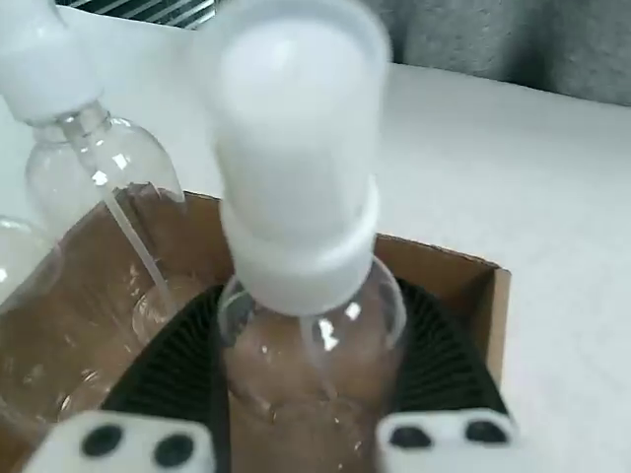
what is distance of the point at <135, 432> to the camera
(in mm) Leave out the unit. 74
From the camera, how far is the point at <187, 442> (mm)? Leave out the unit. 74
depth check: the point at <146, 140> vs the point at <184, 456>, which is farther point at <146, 140>
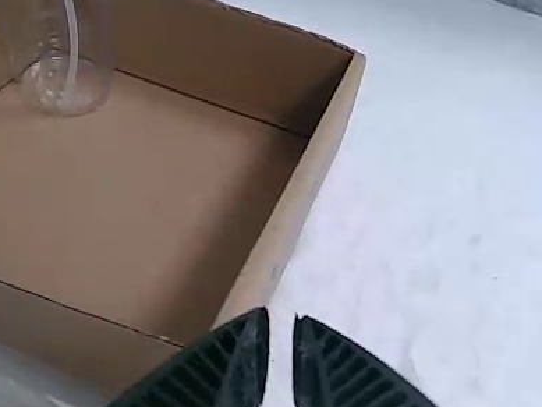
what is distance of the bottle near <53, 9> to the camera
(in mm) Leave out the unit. 264
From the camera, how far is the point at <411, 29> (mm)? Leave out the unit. 392
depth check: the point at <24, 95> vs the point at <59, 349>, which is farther point at <24, 95>
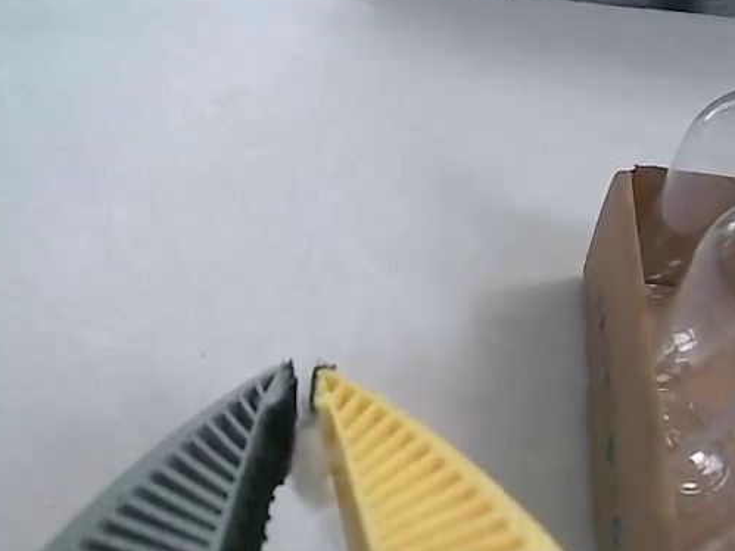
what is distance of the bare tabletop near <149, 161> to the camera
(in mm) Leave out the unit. 381
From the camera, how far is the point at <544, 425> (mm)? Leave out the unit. 272
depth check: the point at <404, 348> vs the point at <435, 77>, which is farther point at <435, 77>
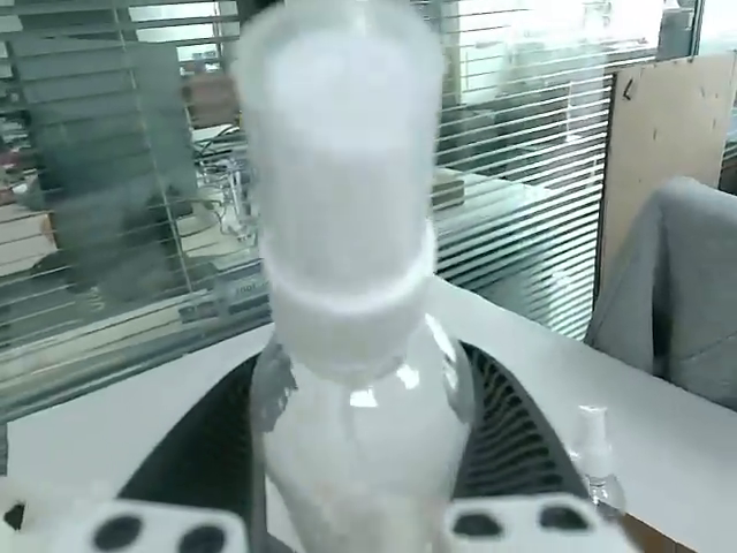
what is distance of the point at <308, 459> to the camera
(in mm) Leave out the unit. 96
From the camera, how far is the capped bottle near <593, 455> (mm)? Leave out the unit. 325
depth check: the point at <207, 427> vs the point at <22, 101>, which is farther point at <22, 101>
